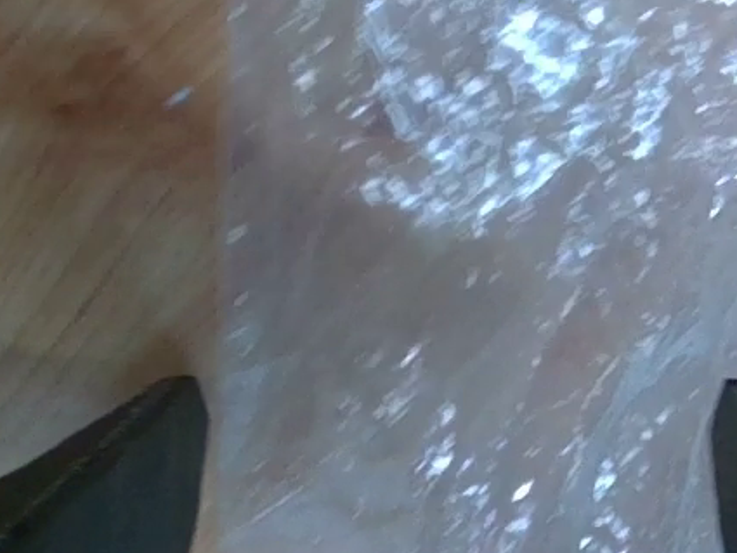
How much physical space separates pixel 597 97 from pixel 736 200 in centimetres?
3.5

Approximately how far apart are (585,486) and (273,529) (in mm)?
56

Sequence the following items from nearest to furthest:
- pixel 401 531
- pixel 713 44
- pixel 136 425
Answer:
pixel 136 425 → pixel 713 44 → pixel 401 531

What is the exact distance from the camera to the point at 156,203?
13.4 cm

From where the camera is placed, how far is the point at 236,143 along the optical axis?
0.436ft

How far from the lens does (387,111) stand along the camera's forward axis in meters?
0.137

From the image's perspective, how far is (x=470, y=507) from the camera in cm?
18.6

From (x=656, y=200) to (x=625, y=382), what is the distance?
0.116 feet

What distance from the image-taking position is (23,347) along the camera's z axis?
13.9 centimetres

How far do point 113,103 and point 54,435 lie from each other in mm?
48

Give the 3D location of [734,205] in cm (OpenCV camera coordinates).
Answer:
(5.6, -1.1, 16.8)

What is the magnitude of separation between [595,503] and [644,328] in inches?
1.50

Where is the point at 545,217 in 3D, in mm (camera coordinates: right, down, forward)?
(25, -8, 156)

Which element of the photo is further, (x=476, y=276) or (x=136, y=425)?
(x=476, y=276)

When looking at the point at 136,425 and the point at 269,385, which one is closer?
the point at 136,425

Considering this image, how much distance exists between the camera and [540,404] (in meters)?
0.179

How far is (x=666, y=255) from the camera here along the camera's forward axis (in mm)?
170

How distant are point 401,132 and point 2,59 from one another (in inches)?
1.85

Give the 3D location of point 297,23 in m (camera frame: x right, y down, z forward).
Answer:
(-0.008, -0.028, 0.127)

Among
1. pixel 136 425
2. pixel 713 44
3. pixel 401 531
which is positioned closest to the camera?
pixel 136 425

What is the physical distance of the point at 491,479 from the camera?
0.603ft

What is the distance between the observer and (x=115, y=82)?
0.123 metres
